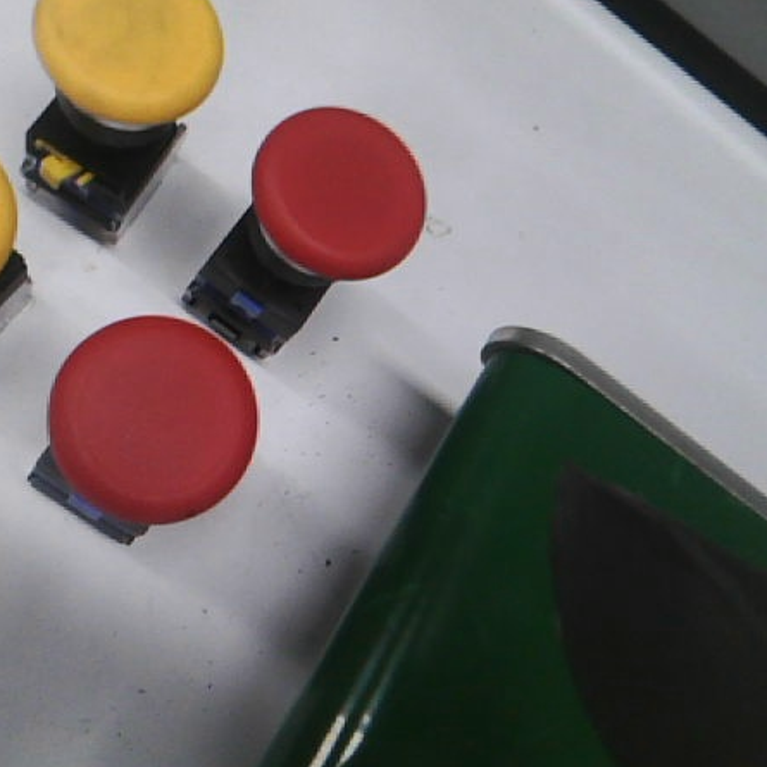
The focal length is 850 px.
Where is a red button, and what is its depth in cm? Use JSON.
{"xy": [154, 417], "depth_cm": 15.4}
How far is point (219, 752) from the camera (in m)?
0.212
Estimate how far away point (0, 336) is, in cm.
22.3
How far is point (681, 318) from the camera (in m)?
0.284
